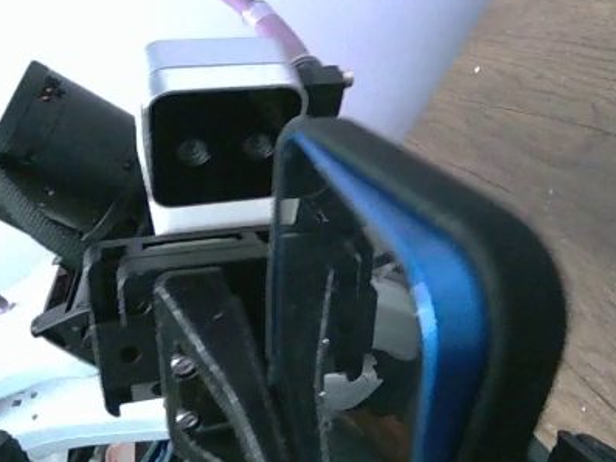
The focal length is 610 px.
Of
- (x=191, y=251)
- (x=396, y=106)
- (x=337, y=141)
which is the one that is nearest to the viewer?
(x=337, y=141)

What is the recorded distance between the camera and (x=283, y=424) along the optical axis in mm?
150

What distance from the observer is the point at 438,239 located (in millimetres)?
74

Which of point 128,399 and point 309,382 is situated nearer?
point 309,382

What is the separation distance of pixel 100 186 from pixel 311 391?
0.136 metres

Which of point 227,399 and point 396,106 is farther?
point 396,106

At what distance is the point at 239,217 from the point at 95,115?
92 mm

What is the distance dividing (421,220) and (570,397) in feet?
1.106

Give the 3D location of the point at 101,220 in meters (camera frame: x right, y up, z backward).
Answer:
(-0.086, 0.004, -0.249)

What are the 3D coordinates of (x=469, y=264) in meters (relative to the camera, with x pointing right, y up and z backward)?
(0.018, -0.004, -0.071)

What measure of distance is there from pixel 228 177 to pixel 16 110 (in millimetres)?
109

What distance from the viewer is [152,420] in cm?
41.7

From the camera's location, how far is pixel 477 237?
0.072m

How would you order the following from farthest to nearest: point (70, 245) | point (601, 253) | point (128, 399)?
point (601, 253) > point (70, 245) > point (128, 399)

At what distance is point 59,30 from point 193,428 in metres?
0.525

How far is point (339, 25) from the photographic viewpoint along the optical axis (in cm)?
66.4

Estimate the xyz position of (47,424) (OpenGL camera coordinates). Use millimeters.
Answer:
(-182, -135, -407)

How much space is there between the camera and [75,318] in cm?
30.0

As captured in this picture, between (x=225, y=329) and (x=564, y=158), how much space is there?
0.361 metres

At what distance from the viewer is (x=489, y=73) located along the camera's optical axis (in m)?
0.571

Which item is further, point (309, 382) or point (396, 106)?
point (396, 106)

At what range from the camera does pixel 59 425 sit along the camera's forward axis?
40.7 cm

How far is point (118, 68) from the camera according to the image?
619mm
